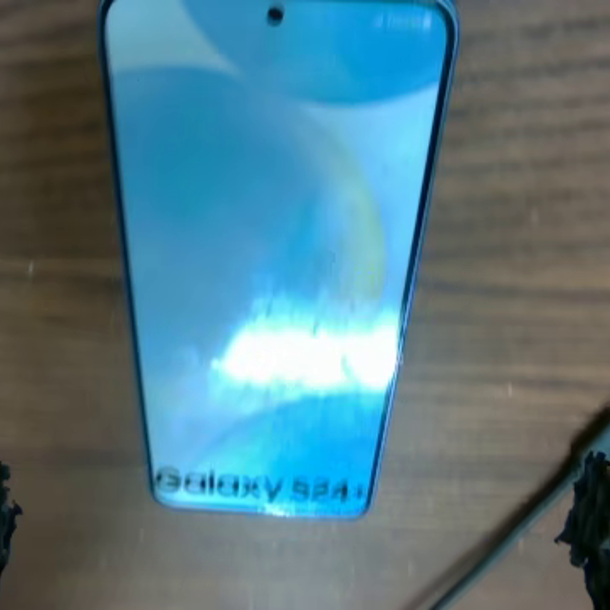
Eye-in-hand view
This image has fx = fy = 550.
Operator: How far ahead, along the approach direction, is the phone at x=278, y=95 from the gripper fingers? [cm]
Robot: 5.7
